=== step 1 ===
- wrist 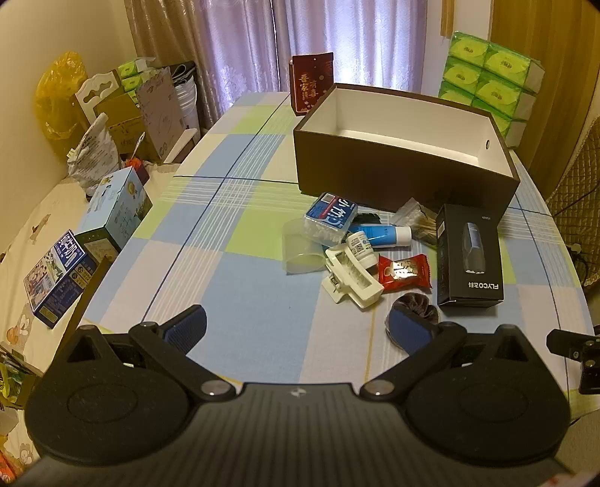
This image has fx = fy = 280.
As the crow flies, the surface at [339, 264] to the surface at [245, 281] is 5 inches.
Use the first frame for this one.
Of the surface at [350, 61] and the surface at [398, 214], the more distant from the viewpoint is the surface at [350, 61].
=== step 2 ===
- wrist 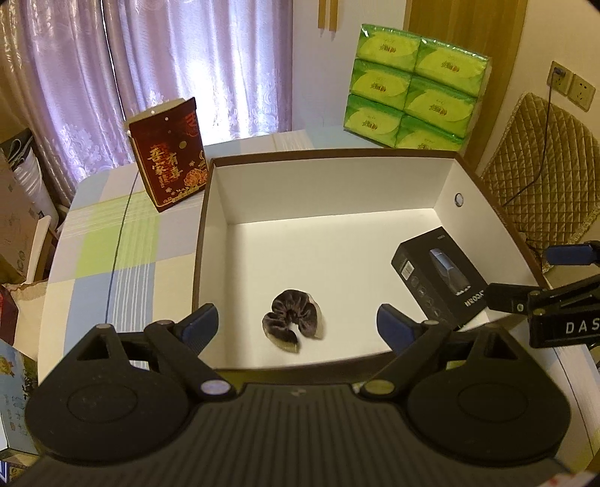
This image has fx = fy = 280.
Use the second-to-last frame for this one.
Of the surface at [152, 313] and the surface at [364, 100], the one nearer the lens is the surface at [152, 313].
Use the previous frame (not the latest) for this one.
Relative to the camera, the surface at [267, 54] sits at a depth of 53 inches.
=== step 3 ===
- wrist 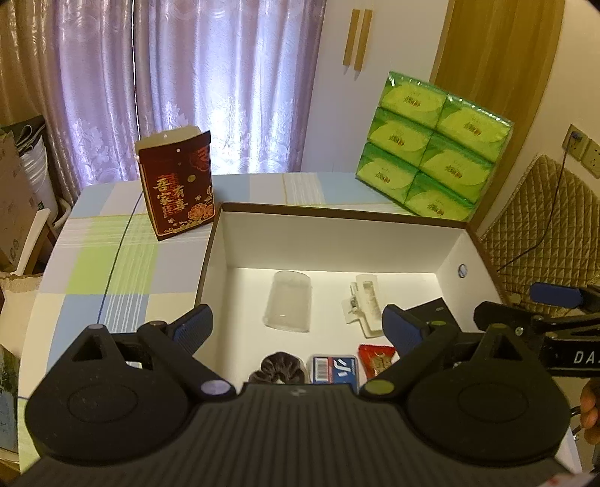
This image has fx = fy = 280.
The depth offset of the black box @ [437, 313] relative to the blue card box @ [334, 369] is 2 inches.
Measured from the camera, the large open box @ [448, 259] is 15 inches away.
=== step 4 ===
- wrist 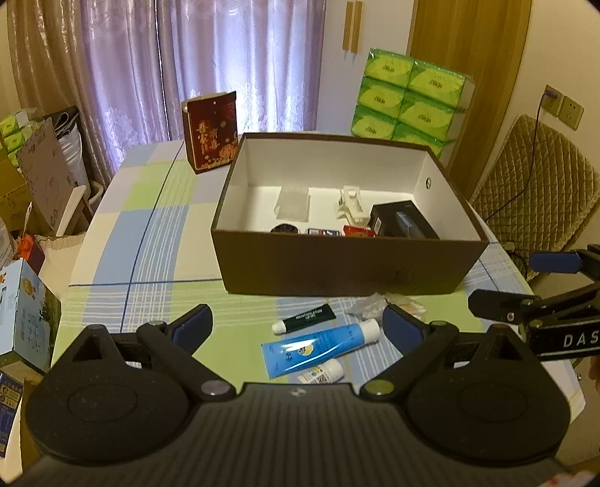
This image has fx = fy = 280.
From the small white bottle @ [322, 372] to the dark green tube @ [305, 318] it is 3 inches.
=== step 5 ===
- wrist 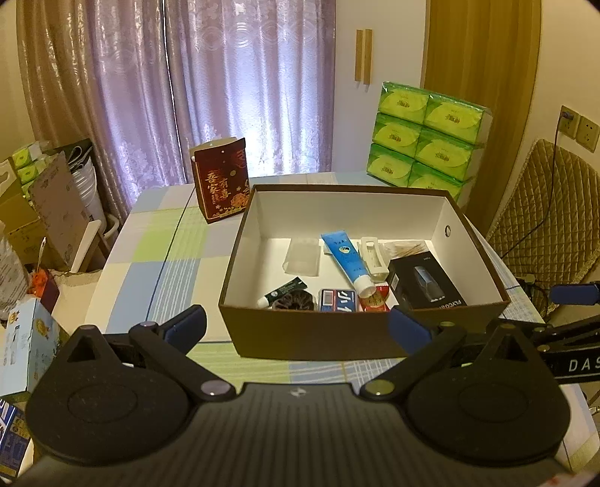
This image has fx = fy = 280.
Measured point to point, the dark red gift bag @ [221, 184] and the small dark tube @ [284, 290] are 9 inches apart.
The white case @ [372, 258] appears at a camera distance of 18 inches.
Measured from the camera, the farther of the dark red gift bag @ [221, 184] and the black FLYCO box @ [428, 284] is the dark red gift bag.
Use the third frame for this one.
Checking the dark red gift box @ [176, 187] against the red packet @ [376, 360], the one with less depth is the red packet.
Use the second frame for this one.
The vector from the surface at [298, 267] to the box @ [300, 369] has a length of 8 inches.
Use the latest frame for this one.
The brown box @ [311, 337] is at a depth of 12 inches.
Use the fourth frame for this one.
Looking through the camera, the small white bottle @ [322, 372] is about 11 inches away.
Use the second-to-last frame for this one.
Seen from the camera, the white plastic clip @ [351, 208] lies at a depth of 18 inches.
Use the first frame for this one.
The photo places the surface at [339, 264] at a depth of 13 inches.
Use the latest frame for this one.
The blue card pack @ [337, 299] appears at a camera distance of 15 inches.
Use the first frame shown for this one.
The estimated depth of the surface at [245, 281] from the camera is 14 inches.
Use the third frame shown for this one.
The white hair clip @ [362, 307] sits 13 inches from the camera.
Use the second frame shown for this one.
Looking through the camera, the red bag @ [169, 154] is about 14 inches away.
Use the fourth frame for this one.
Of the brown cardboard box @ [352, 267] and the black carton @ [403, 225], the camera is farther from the black carton.
